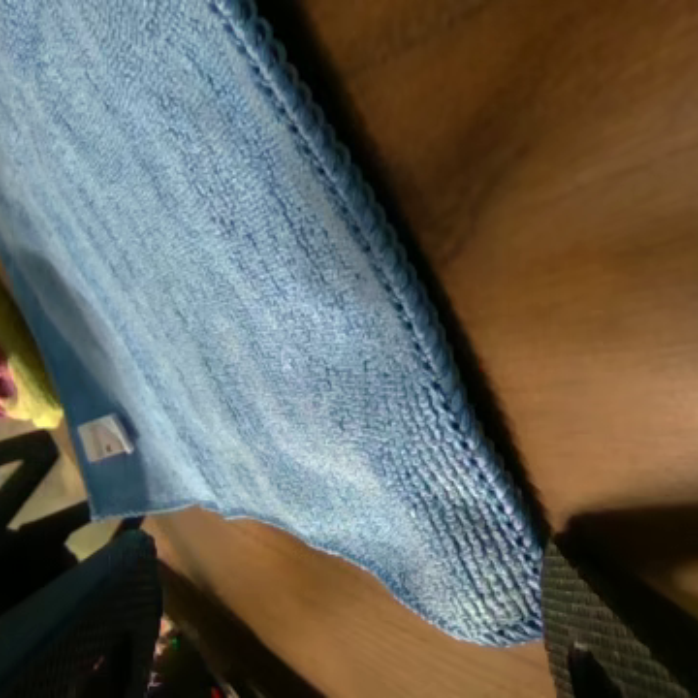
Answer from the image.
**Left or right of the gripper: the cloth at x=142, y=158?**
Looks like left.

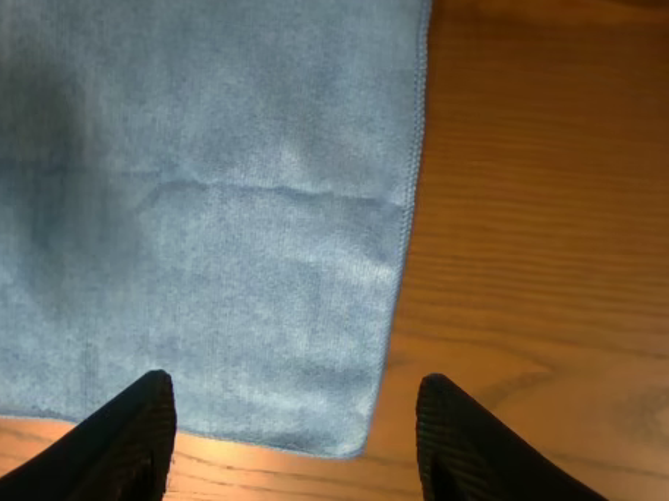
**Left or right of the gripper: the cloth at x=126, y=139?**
Looks like left.

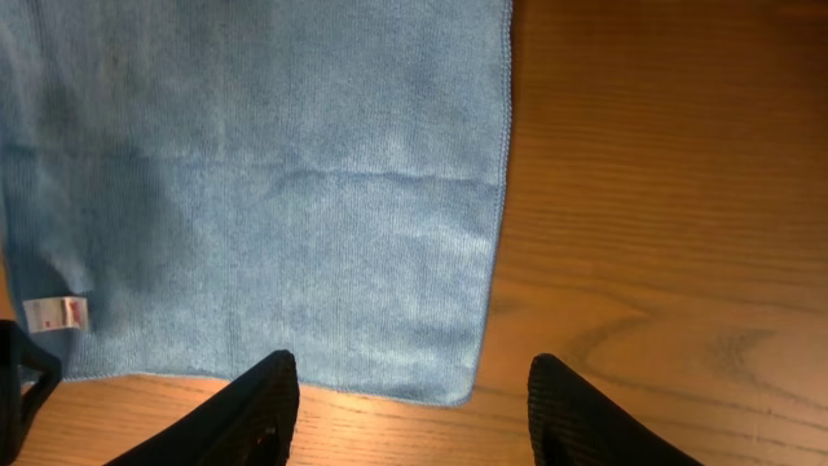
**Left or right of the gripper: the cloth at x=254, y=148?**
Looks like left.

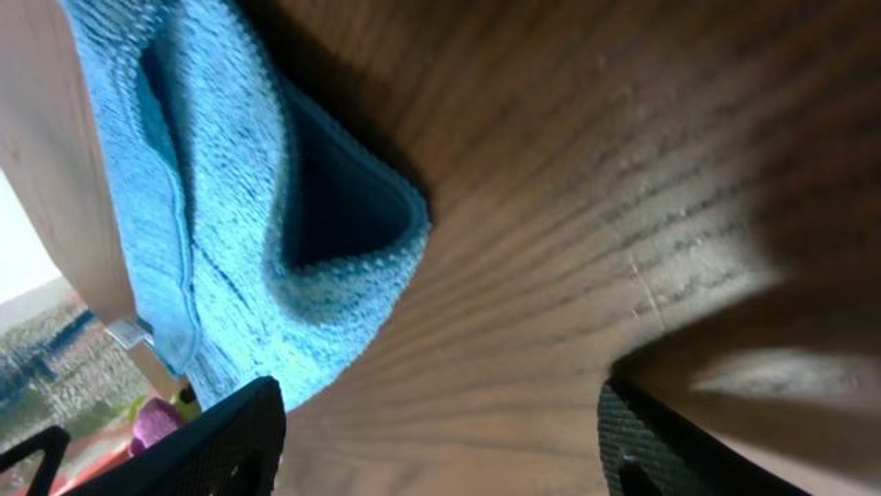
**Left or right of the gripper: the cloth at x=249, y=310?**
Looks like left.

